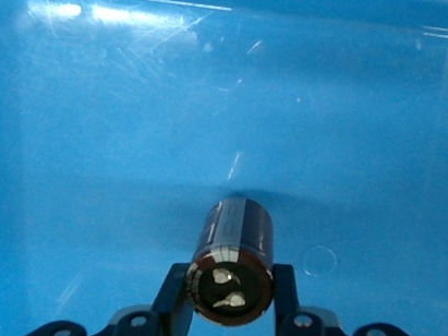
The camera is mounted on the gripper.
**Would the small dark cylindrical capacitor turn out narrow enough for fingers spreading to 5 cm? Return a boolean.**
True

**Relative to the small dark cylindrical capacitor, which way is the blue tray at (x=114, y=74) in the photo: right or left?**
Left.

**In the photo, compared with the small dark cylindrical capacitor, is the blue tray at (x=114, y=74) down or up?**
Up.

